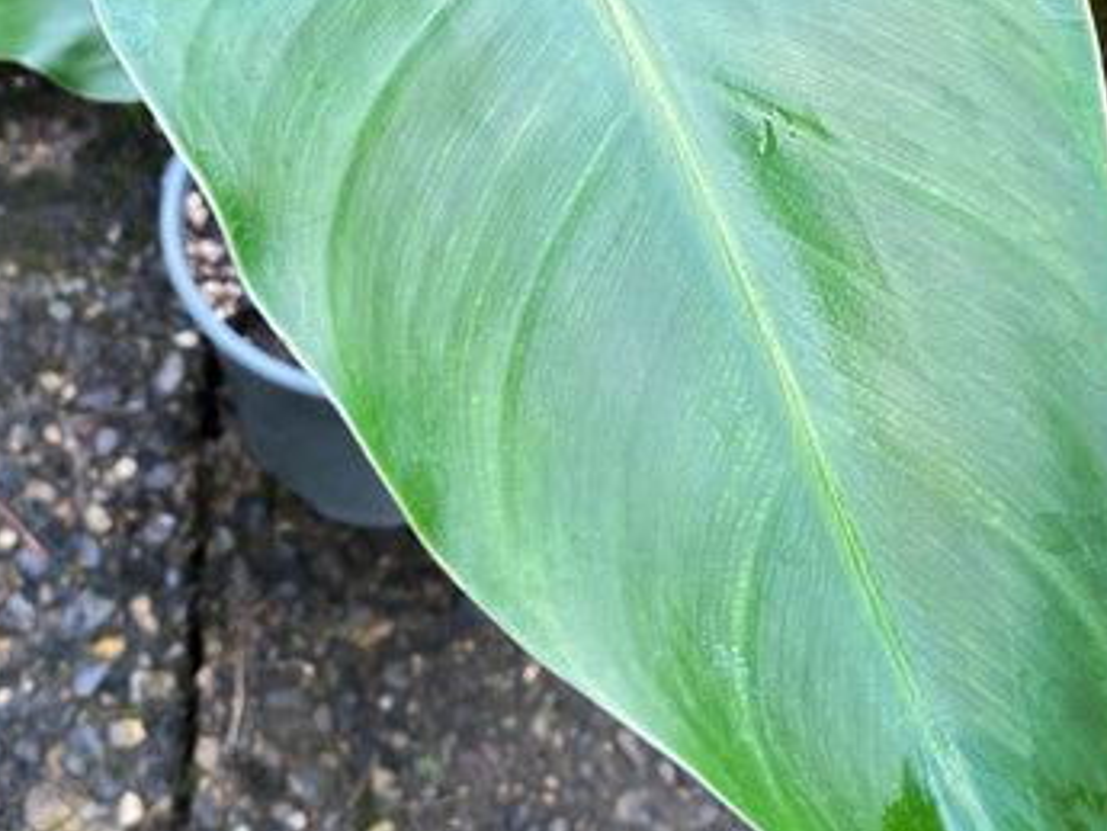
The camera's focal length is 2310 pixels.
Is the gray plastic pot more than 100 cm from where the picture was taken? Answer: no
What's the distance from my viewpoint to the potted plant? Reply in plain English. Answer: Approximately 43.0 cm.
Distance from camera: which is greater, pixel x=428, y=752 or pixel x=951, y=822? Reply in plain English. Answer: Farther: pixel x=428, y=752
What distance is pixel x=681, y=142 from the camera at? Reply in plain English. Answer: Looks like 42.6 cm.
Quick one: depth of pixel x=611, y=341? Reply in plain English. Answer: I'd estimate 41.5 cm.
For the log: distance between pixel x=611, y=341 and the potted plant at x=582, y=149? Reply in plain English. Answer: Roughly 3.8 cm in a straight line.
